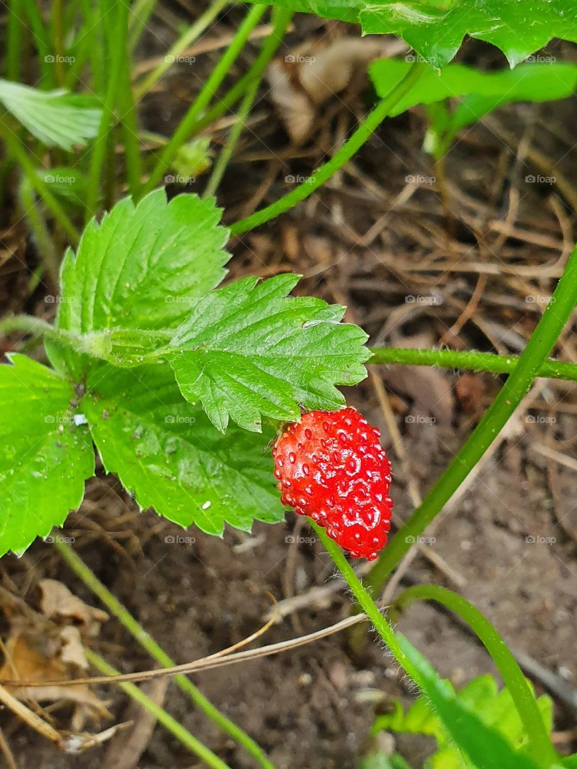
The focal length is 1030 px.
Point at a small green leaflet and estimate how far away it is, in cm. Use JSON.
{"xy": [264, 353], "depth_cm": 12.9}
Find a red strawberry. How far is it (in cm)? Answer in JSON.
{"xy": [337, 477], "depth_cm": 12.5}
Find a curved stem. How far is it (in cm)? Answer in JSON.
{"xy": [336, 159], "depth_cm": 14.8}
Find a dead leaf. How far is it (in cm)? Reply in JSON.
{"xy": [321, 77], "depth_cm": 19.7}
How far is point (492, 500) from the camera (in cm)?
18.1
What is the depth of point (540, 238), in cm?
19.9
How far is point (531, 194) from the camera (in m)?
0.202
